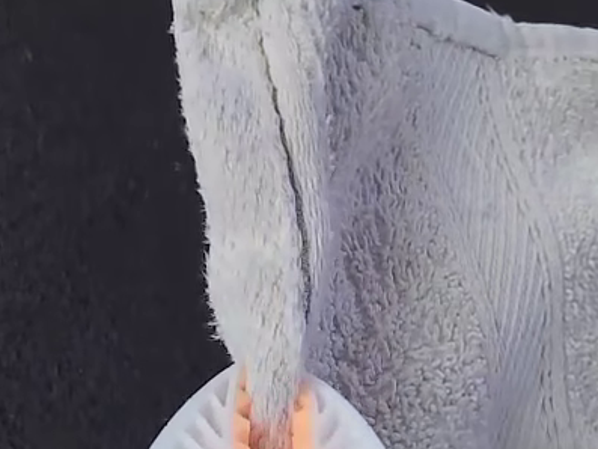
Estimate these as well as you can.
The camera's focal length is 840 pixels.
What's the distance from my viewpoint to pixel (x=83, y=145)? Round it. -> Depth: 20 cm.
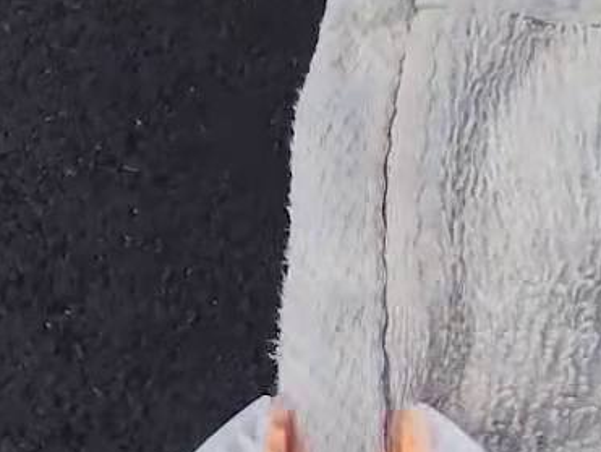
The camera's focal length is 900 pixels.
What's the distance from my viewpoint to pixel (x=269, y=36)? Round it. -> Depth: 13 cm.
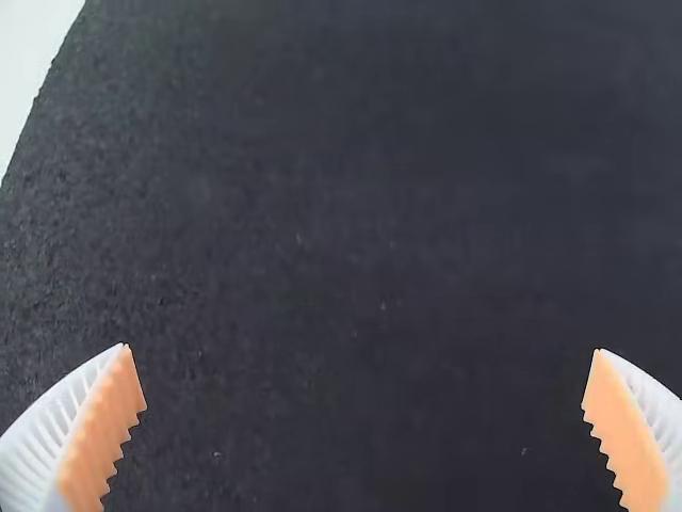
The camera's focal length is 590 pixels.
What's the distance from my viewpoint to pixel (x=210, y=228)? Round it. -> Depth: 25 cm.
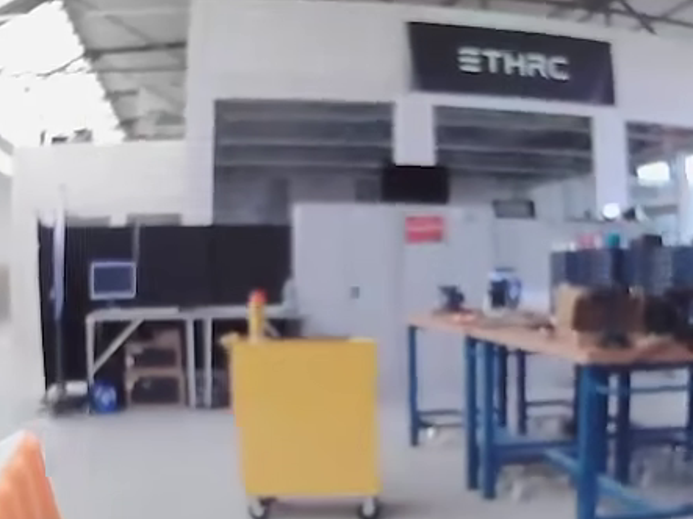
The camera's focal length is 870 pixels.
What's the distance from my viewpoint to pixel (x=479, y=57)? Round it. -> Depth: 762 cm.
